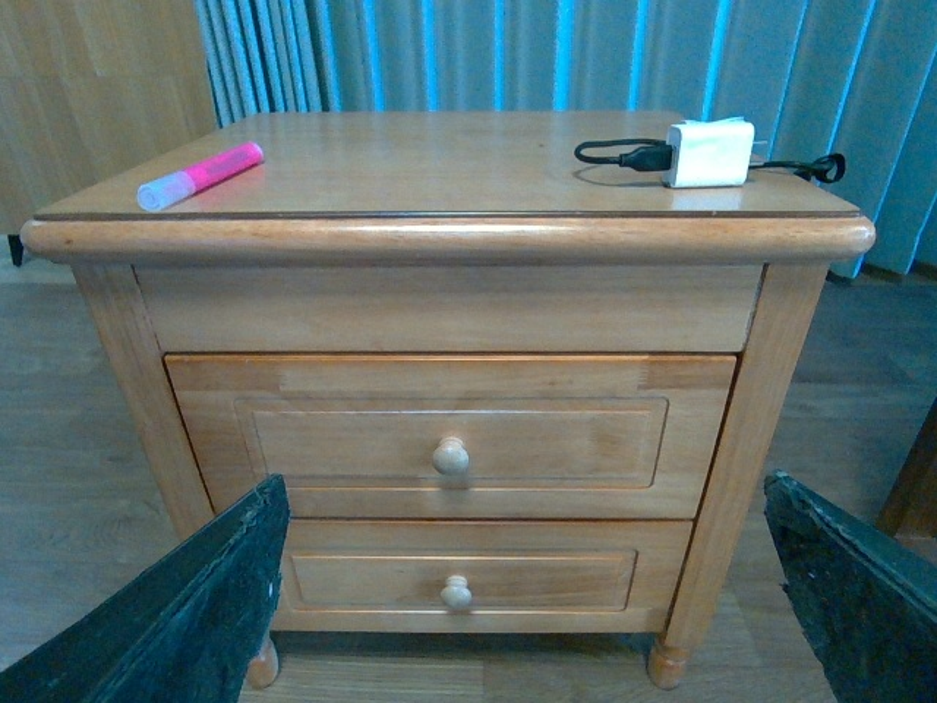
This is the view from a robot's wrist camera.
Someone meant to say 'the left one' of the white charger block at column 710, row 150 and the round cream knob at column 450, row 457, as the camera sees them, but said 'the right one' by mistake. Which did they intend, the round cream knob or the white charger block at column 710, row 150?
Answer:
the round cream knob
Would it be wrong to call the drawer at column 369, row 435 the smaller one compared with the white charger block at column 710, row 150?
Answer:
yes
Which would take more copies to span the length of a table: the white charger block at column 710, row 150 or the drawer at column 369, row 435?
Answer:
the white charger block
